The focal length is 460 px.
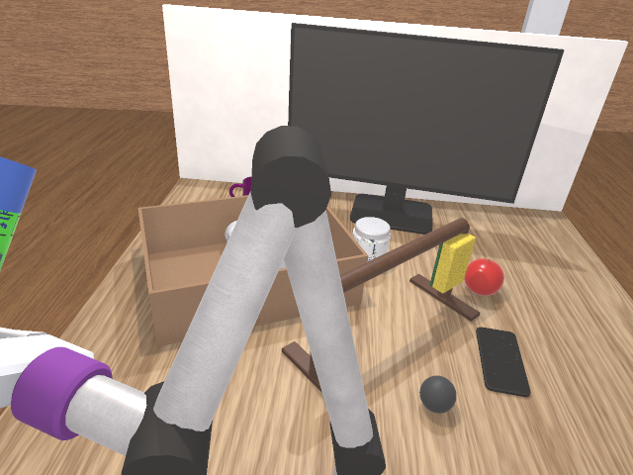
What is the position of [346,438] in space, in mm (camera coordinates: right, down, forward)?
(31, 204, 469)

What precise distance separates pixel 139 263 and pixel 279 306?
1.175ft

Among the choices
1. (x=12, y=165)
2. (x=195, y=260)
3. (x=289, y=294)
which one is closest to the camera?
(x=12, y=165)

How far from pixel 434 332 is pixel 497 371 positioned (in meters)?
0.133

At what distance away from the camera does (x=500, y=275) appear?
96.1cm

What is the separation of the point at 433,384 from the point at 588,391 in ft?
0.980

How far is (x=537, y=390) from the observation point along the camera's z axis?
2.584ft

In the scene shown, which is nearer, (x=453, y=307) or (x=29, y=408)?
(x=29, y=408)

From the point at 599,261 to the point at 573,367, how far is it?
42.6 cm

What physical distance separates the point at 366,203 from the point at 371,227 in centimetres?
31.1

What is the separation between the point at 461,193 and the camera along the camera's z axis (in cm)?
120.7

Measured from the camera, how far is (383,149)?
3.894 feet

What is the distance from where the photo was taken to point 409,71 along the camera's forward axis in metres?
1.077

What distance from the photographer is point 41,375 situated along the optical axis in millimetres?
317

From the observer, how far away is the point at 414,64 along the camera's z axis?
106.7 cm

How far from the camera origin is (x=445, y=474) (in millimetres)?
649

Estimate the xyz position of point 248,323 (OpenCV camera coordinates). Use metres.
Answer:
(-0.046, 0.058, 0.311)

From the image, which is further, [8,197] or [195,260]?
[195,260]

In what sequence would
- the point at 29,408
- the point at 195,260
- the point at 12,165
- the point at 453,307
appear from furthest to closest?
the point at 195,260 → the point at 453,307 → the point at 12,165 → the point at 29,408

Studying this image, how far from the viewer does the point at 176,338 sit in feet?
2.696

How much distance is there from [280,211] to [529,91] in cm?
95.3

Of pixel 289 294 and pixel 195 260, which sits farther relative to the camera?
pixel 195 260

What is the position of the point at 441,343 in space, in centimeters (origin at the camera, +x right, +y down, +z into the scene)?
(23.5, 20.0, 86.7)
